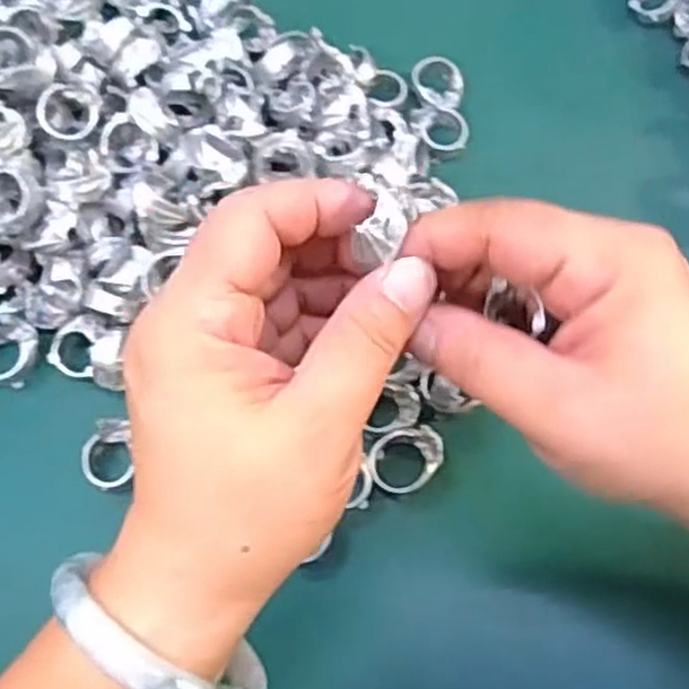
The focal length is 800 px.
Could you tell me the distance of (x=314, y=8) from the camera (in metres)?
0.456

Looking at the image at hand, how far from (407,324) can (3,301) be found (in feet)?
0.760

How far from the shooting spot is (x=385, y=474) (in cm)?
34.3

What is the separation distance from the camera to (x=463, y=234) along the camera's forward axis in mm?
212

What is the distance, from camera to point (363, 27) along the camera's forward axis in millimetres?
448

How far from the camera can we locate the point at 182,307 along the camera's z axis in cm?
20.3

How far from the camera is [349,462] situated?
0.680 ft

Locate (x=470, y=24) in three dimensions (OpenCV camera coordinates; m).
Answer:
(0.072, -0.176, 0.444)

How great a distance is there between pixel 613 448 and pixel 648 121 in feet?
0.876

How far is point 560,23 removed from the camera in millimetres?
434

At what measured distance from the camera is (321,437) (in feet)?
0.663

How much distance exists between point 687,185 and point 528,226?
9.10 inches

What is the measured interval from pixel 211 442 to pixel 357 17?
329 mm

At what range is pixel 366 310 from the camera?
0.211m

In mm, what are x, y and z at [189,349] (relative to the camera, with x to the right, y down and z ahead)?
(-37, 2, 200)

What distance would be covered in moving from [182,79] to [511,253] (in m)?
0.231

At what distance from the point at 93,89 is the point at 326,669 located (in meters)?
0.276

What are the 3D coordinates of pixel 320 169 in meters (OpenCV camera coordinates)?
(-0.008, -0.075, 0.355)
